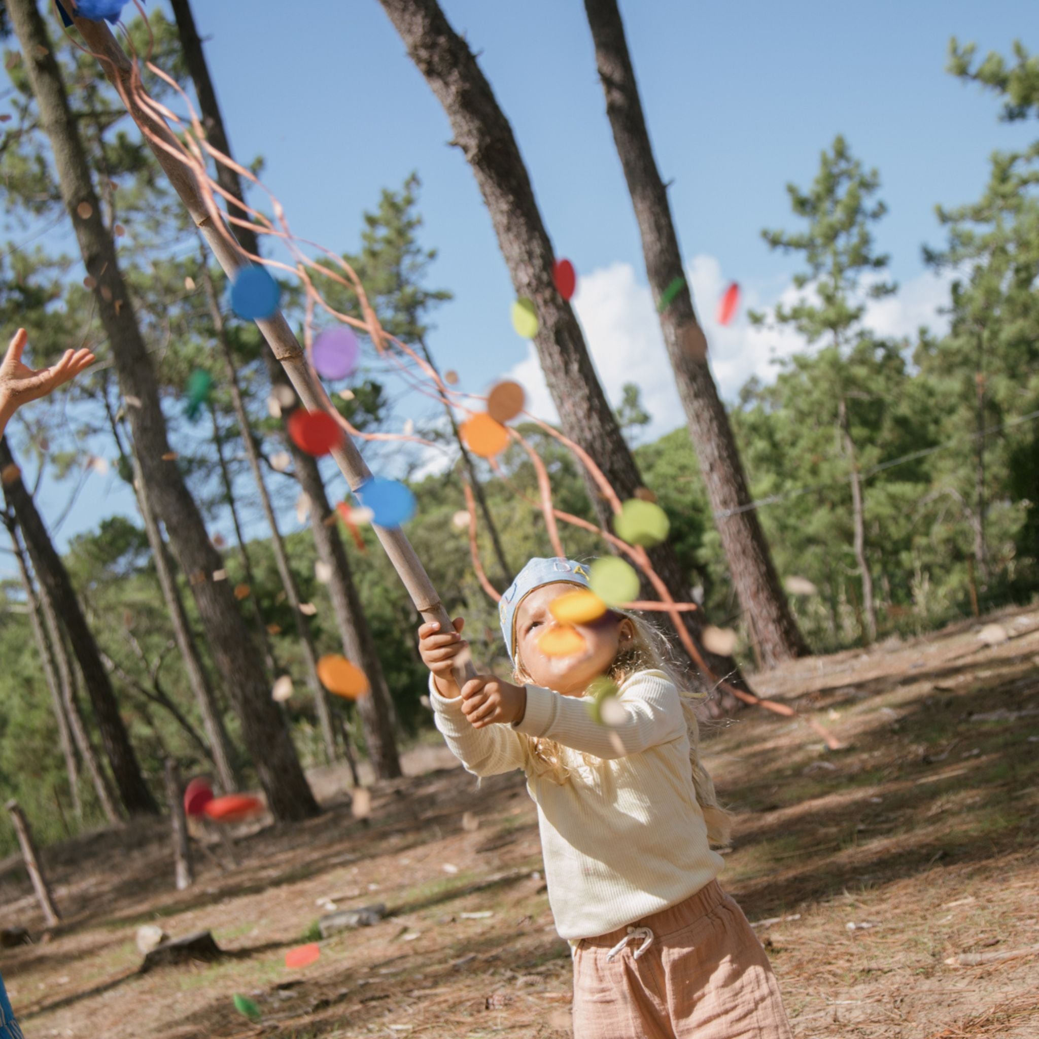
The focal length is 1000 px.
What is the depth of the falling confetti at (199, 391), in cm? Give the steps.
Opposite edges: (208, 371), (186, 415)
Real size ≈ 17.0 cm
Size in pixels = √((208 - 186)² + (415 - 371)²) = 49 px
Depth = focal length × real size / size in pixels = 1000 × 17.0 / 49 = 346.9 cm
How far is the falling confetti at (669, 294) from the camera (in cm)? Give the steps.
Opposite edges: (684, 276), (657, 309)
Real size ≈ 27.7 cm
Size in pixels = √((684 - 657)² + (309 - 276)²) = 43 px
Depth = focal length × real size / size in pixels = 1000 × 27.7 / 43 = 644.2 cm
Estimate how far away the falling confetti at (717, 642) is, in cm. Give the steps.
Opposite edges: (701, 640), (738, 640)
Real size ≈ 12.1 cm
Size in pixels = 738 - 701 = 37 px
Depth = focal length × real size / size in pixels = 1000 × 12.1 / 37 = 327.0 cm
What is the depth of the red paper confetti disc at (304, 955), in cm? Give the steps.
Opposite edges: (285, 961), (319, 951)
Real size ≈ 12.8 cm
Size in pixels = √((319 - 285)² + (961 - 951)²) = 35 px
Depth = focal length × real size / size in pixels = 1000 × 12.8 / 35 = 365.7 cm
